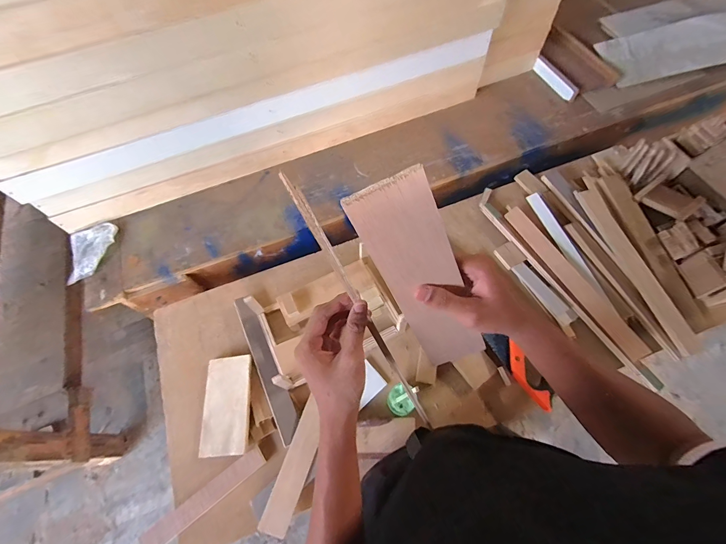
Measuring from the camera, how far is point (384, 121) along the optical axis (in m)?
0.989

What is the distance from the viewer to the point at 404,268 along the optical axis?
1.090 ft

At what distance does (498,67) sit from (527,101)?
0.169m

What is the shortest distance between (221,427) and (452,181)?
2.848 feet

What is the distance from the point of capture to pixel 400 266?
0.331 meters

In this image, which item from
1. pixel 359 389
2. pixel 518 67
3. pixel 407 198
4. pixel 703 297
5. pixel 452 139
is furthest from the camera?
pixel 518 67

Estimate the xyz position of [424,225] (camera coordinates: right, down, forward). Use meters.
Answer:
(0.055, -0.042, 0.302)

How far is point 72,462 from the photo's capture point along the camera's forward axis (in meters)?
1.164

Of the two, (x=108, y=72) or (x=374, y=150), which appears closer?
(x=108, y=72)

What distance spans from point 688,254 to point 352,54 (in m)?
0.907

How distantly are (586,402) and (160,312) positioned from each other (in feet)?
2.843

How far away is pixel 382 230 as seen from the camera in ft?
0.986

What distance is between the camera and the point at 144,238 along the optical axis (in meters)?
0.915

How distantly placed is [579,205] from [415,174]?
0.785 meters

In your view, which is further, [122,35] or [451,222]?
[451,222]

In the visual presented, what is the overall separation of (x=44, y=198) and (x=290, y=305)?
0.666m

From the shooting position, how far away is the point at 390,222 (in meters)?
0.295

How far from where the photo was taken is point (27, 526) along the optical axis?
1.300 metres

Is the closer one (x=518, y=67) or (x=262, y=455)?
(x=262, y=455)

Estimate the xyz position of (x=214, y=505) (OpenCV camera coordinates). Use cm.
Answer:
(-27.8, 43.7, 62.8)

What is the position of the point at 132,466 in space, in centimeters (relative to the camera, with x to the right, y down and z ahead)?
(-92.7, 78.1, 135.2)

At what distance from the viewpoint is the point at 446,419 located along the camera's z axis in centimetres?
69.9

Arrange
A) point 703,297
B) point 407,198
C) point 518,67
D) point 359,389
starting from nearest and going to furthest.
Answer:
1. point 407,198
2. point 359,389
3. point 703,297
4. point 518,67
